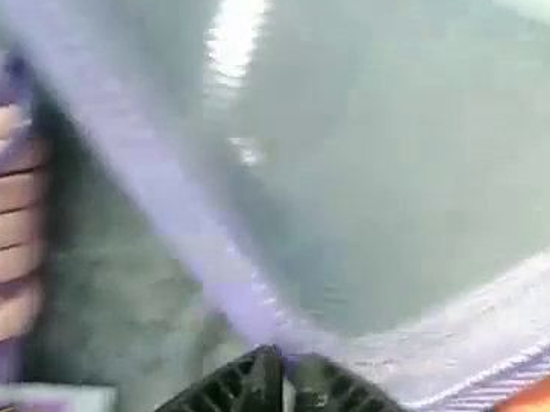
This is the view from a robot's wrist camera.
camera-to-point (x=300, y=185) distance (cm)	13.5
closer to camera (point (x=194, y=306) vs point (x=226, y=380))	point (x=226, y=380)
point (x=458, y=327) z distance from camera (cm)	13.2
